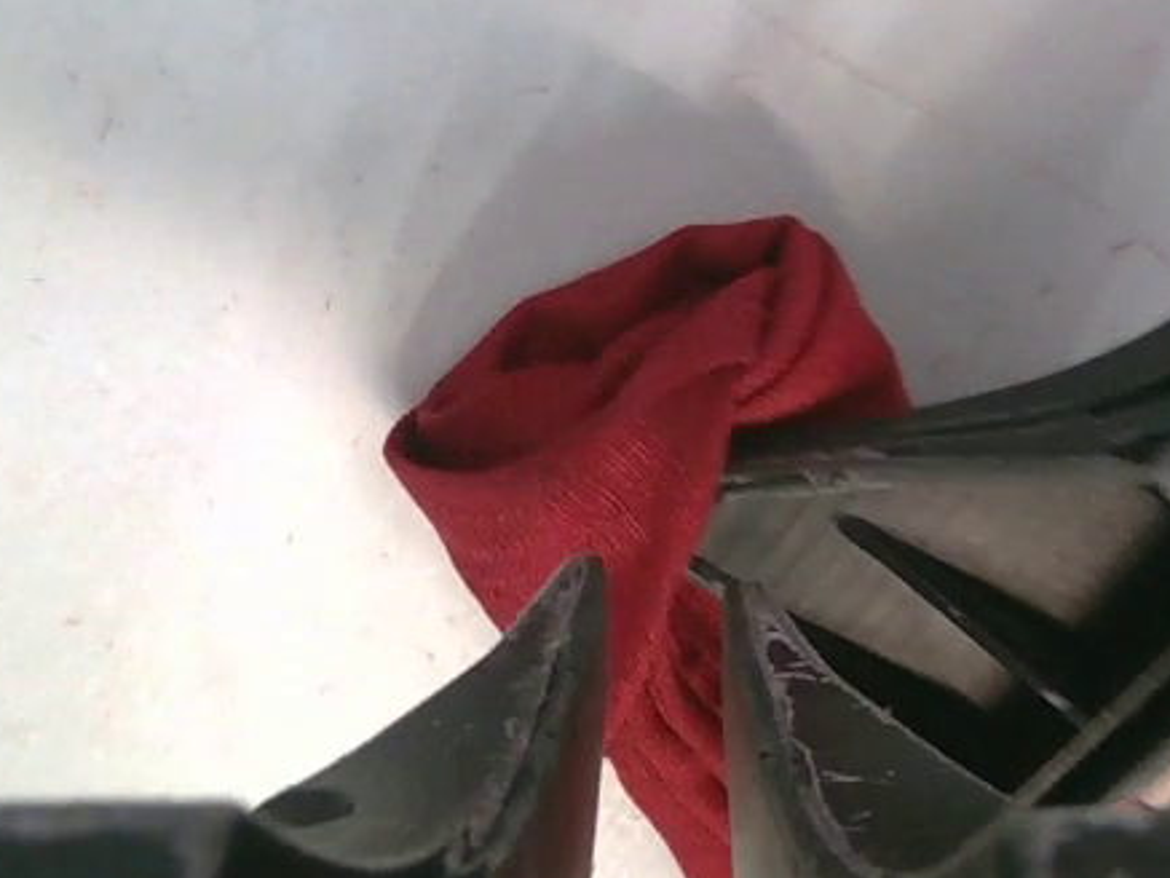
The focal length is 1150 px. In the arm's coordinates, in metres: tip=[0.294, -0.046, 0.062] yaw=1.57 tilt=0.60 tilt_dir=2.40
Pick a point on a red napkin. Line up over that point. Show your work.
Red napkin: pixel (560, 448)
Spot straight below the gripper: (521, 436)
Error right in the image ≈ -0.001 m
Error up in the image ≈ 0.007 m
Image right, in the arm's axes = (cos(yaw), sin(yaw)) = (cos(1.57), sin(1.57)) = (0.001, 1.000)
Image up, in the arm's axes = (-sin(yaw), cos(yaw)) = (-1.000, 0.001)
Move = error right × image right + error up × image up = -0.001 × (0.001, 1.000) + 0.007 × (-1.000, 0.001) = (-0.007, -0.001) m
Goal = tip + move = (0.294, -0.046) + (-0.007, -0.001) = (0.287, -0.047) m
Length of the move = √((-0.007)² + (-0.001)²) = 0.007 m
Lined up before the move (within 0.02 m)? 0.007 < 0.02, so yes
